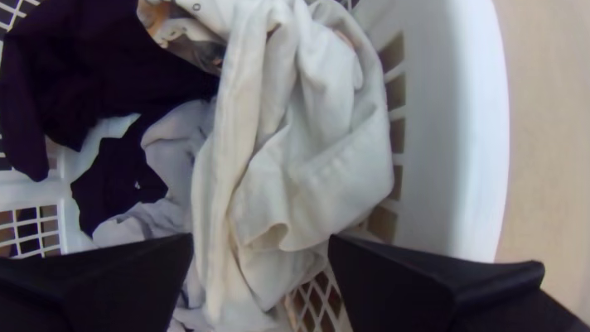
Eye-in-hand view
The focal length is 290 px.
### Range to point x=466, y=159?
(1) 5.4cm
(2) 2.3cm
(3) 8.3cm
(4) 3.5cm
3

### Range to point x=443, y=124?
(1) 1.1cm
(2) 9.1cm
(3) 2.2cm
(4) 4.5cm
2

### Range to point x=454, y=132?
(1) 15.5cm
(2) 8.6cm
2

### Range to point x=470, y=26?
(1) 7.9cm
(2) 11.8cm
1

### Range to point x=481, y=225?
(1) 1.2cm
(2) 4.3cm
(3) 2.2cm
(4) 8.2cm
4

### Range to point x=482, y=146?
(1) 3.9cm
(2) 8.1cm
2

